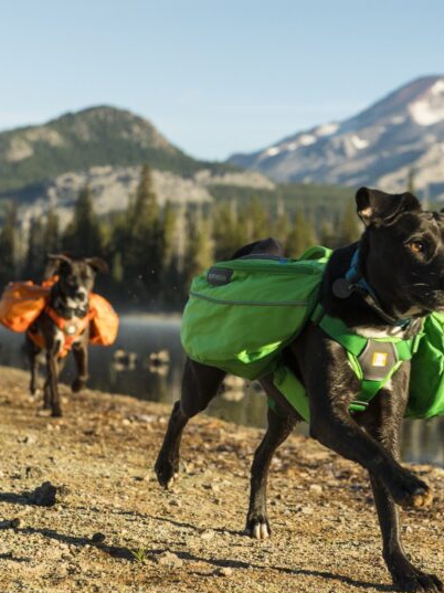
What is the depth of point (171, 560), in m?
6.938
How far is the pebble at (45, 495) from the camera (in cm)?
852.3
